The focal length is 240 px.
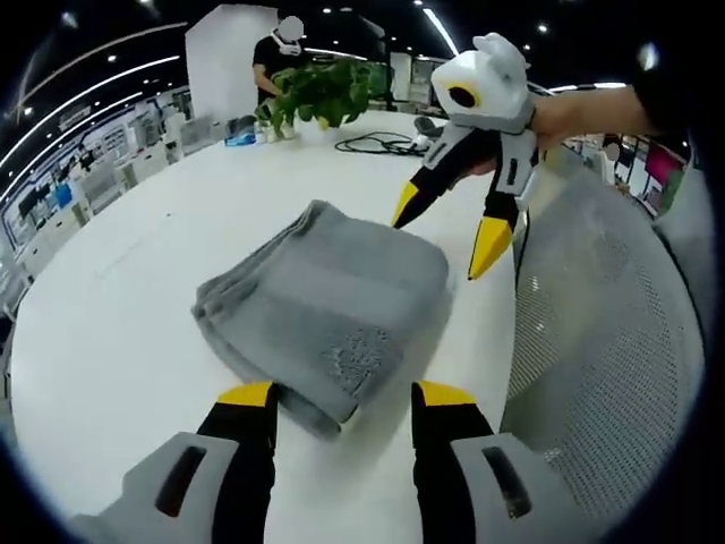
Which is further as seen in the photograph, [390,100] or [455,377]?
[390,100]

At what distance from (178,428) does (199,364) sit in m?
0.07

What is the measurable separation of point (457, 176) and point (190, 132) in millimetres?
2831

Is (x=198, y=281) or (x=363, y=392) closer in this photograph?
(x=363, y=392)

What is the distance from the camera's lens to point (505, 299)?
229 millimetres

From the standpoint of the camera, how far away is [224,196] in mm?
407

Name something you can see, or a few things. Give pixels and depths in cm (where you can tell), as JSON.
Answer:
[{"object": "thick grey terry towel", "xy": [323, 306], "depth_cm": 16.8}, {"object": "leafy green plant", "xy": [323, 96], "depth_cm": 54.2}, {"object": "coiled black cable", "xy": [380, 144]}, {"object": "broad white table", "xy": [125, 306]}]

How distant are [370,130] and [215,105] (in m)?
2.88

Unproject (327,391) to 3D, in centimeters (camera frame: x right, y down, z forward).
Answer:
(-1.4, 6.2, 11.8)

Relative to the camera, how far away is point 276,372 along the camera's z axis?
127 mm

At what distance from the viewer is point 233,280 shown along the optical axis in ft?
0.61

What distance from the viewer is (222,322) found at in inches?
6.41

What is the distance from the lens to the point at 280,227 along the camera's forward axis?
1.049 ft

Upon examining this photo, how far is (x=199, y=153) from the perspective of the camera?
77.2cm

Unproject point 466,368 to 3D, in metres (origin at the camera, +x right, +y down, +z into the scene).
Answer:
(0.094, 0.078, 0.175)

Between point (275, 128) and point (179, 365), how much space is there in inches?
27.08

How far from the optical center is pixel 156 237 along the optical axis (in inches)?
12.58

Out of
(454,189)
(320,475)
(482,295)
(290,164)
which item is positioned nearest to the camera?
(320,475)
